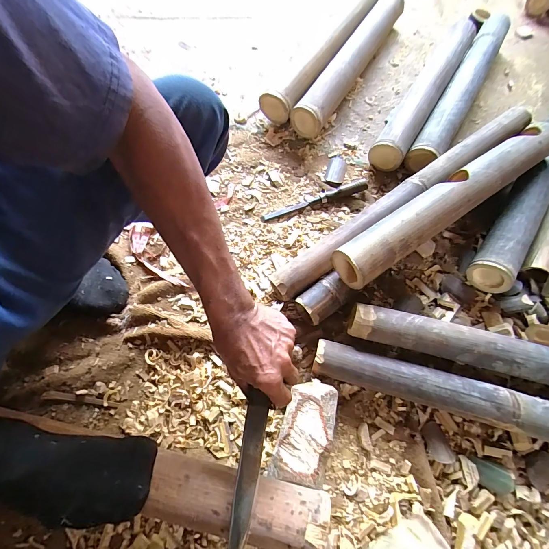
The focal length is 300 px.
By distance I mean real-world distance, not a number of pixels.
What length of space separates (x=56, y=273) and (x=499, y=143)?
786 mm

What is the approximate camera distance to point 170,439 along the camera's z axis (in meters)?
0.473

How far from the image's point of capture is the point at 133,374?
20.12 inches

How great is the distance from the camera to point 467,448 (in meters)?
0.462

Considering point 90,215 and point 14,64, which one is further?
point 90,215

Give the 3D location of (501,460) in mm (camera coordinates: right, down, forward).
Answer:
(348, 285, 447)

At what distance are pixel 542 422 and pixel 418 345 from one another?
195mm

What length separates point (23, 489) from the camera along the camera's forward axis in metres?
0.327

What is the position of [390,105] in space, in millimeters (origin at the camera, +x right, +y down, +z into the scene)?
(300, -436, 761)

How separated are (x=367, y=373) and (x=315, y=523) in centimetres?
20.2

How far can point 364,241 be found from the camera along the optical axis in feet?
1.555

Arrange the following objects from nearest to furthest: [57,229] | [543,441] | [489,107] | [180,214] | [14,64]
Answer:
[14,64]
[180,214]
[57,229]
[543,441]
[489,107]

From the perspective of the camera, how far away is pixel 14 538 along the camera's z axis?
0.424 m

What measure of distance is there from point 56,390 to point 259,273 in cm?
38.4

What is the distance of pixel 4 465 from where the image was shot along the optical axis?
324mm

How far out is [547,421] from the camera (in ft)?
1.388

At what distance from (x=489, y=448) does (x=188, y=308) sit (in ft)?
1.788

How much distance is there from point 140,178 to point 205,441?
15.72 inches

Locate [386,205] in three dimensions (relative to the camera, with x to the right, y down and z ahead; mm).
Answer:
(211, -129, 551)

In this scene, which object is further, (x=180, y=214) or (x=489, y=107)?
(x=489, y=107)

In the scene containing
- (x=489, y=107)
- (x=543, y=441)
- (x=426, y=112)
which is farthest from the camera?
(x=489, y=107)

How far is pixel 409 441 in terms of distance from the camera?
0.466 meters
